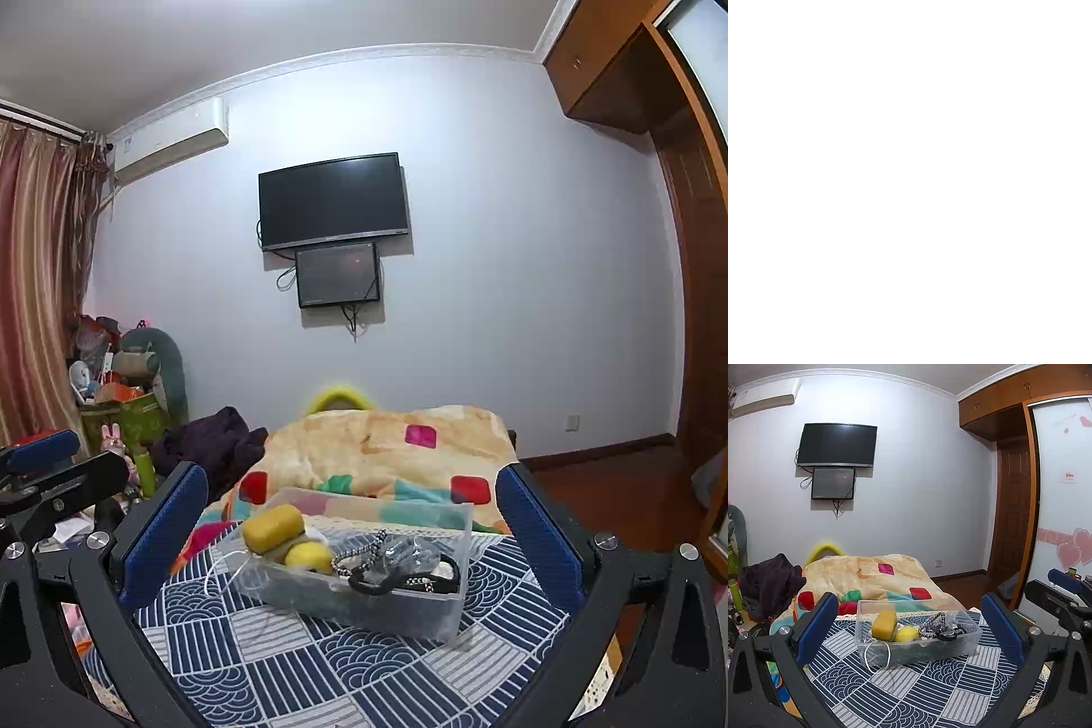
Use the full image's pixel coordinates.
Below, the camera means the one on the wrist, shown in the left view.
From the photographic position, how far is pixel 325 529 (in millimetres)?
457

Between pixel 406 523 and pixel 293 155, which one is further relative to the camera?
pixel 293 155

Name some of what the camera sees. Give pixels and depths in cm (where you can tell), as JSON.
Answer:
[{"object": "yellow ball", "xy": [308, 558], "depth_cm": 28.6}, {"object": "clear plastic box", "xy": [450, 609]}, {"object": "orange patterned blanket", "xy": [388, 449], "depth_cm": 84.8}, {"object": "yellow sponge", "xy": [273, 527], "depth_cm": 30.2}]

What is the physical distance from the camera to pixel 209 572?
0.343 m

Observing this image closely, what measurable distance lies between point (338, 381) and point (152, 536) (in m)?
1.673

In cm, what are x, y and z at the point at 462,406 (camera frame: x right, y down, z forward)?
(30.2, 13.1, 103.6)

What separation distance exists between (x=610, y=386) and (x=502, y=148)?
56.20 inches

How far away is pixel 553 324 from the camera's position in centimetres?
159.3

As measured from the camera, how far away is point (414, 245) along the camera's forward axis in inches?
63.15

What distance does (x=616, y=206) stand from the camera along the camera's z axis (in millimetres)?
1438

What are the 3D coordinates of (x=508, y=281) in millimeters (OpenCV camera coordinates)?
(720, -408, 1585)

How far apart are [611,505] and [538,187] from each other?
1.621 metres

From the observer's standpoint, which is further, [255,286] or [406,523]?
[255,286]

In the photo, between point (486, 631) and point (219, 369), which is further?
point (219, 369)

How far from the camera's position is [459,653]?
226mm

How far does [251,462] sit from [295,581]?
639 millimetres

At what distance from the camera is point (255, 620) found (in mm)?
277

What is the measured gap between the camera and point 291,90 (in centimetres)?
151.6
